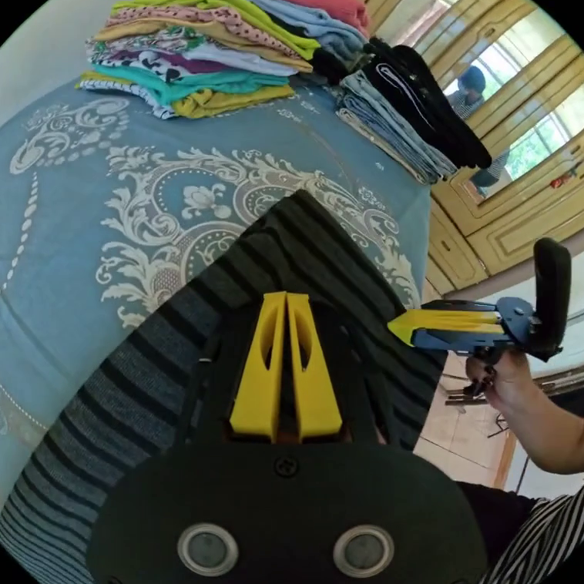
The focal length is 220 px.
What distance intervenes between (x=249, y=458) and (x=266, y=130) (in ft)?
1.257

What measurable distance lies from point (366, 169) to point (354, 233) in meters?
0.194

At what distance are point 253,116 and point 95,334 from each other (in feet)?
1.238

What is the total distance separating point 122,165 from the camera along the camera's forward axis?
6.64 inches

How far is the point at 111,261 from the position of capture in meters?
0.138

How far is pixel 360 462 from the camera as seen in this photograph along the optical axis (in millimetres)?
44

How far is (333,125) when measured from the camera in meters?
0.391

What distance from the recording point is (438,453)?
3.036 feet

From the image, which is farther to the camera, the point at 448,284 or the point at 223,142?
the point at 448,284

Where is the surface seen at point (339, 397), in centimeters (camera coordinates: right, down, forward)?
(1.7, 3.6, 6.8)

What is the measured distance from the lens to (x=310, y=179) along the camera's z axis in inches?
10.75

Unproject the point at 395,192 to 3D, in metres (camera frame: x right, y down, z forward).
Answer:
(0.199, -0.193, 0.366)

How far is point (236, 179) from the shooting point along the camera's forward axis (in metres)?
0.220

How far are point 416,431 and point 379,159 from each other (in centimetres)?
50.1

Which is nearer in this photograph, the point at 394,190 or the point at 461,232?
the point at 394,190

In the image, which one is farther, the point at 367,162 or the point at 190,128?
the point at 367,162

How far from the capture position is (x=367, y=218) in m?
0.289

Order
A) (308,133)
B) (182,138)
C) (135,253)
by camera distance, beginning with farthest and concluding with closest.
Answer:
1. (308,133)
2. (182,138)
3. (135,253)

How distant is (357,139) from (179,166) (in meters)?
0.407

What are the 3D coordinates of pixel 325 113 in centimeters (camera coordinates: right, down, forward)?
(8.1, -42.4, 41.1)

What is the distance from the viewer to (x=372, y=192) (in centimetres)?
32.7

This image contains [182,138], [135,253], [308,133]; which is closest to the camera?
[135,253]

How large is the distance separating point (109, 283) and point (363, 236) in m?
0.278
